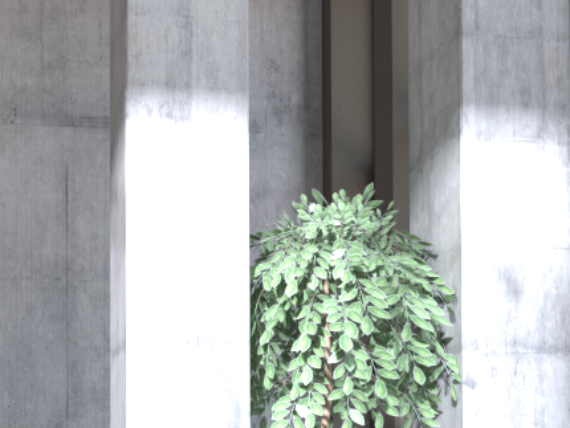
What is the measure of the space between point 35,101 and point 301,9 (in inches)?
71.3

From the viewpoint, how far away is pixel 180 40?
392 centimetres

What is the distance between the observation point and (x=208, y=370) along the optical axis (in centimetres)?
374

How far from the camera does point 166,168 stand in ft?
12.6

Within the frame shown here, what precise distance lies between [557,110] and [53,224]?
3741 millimetres

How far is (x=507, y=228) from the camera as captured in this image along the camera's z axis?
4086mm

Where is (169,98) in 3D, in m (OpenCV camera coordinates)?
(-0.38, -0.37, 3.87)

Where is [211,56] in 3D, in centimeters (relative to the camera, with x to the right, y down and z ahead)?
(-24, -51, 394)

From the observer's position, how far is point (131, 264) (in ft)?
12.3

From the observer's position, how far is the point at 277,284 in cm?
389

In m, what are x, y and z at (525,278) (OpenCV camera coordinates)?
(0.82, 0.23, 4.07)

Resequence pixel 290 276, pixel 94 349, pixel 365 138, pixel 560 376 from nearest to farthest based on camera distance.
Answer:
pixel 290 276
pixel 560 376
pixel 94 349
pixel 365 138

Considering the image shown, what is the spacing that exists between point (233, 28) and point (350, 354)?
1.14 meters

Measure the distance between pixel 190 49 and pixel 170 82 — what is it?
0.43ft

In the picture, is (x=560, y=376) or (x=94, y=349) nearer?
(x=560, y=376)

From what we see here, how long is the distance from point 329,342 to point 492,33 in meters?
1.19

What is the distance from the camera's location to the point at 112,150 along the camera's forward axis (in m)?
4.23

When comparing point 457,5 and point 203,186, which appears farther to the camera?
point 457,5

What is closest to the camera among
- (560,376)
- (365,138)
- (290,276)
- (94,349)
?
(290,276)

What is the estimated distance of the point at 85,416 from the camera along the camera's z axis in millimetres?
6923

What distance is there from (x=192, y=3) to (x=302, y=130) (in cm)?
369

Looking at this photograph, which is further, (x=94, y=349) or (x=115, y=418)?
(x=94, y=349)

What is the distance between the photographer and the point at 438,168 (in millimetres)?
4291
